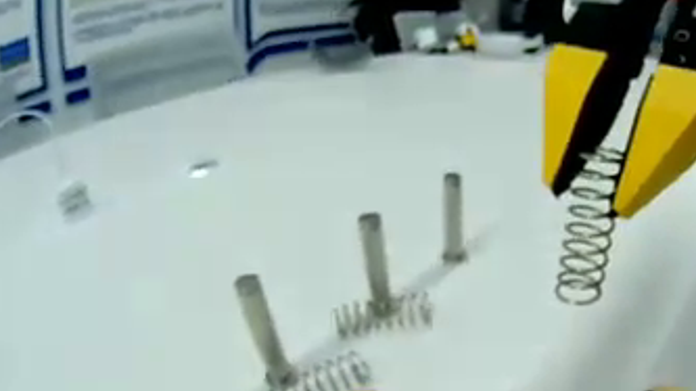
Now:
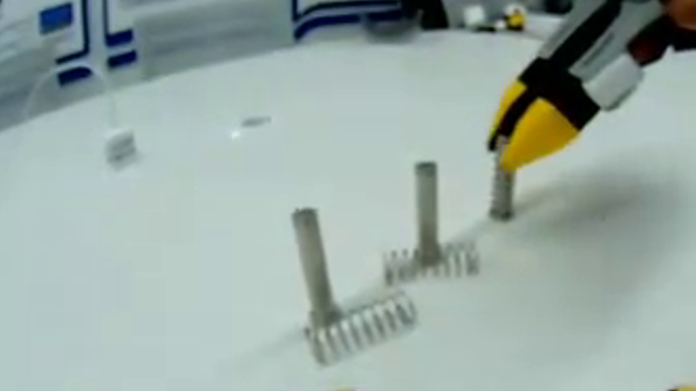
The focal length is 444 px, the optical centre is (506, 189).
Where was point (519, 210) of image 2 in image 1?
[471, 249]
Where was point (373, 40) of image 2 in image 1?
[325, 69]
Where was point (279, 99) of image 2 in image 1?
[230, 137]
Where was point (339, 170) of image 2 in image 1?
[289, 215]
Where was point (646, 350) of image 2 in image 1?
out of view
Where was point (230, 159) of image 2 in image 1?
[182, 207]
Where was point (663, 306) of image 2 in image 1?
[627, 343]
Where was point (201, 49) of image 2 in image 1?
[155, 85]
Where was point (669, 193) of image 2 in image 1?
hidden
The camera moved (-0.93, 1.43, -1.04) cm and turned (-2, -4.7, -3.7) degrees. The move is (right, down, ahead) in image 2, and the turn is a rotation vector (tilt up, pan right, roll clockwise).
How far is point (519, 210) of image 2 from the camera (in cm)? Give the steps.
In image 1: (471, 249)
Lens distortion: small
Corrected for the turn = (471, 249) rotated by (2, 4.7, 3.7) degrees = (504, 232)
Disparity in y = 232 - 210 = 22 px
Pixels from centre = 232 - 189 = 43 px
Depth = (focal length · move down - pixels from centre · move ahead) / disparity = (444 · 1.43 - 43 · (-1.04)) / 22 = (634.92 - (-44.72)) / 22 = 679.64 / 22 = 30.9 cm
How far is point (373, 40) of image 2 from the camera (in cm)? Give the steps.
In image 1: (325, 69)
Lens distortion: too large to triangulate
Estimated depth ≈ 102.9 cm
